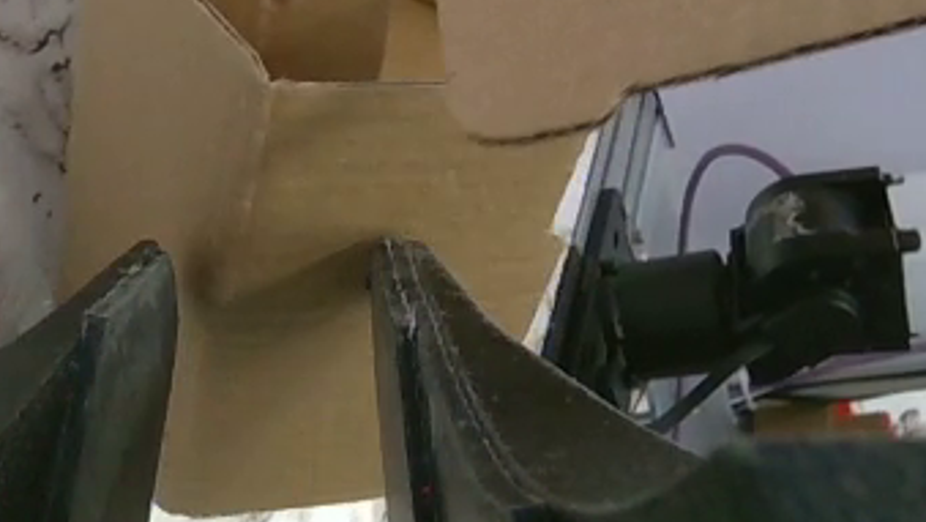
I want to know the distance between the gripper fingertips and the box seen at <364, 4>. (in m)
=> ~0.038 m.
